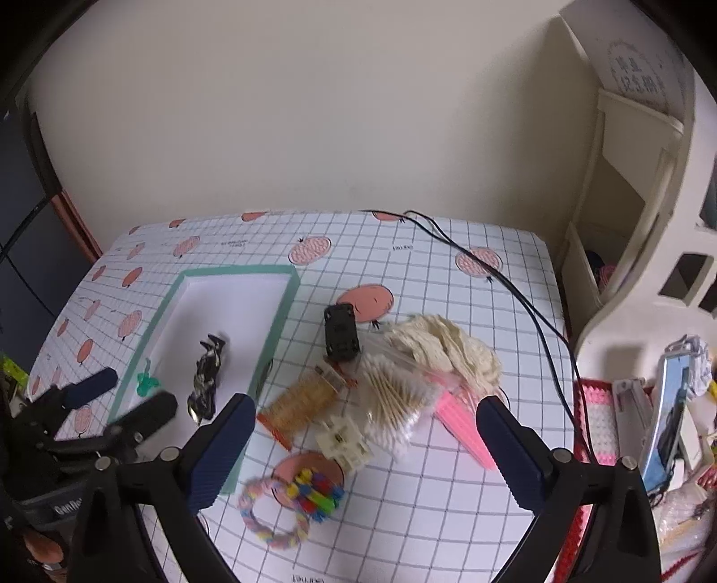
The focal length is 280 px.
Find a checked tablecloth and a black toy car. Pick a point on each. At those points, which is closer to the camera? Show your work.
Checked tablecloth: pixel (448, 516), depth ≈ 17.4 cm
Black toy car: pixel (342, 333), depth ≈ 29.8 cm
Comparison: 17.4 < 29.8
Closer to the camera: checked tablecloth
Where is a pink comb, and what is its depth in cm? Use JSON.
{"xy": [462, 424], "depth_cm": 21.2}
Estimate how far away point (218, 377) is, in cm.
31.6
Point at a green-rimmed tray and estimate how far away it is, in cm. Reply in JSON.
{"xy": [278, 328], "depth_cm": 34.5}
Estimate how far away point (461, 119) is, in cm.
34.2
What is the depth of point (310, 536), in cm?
19.0
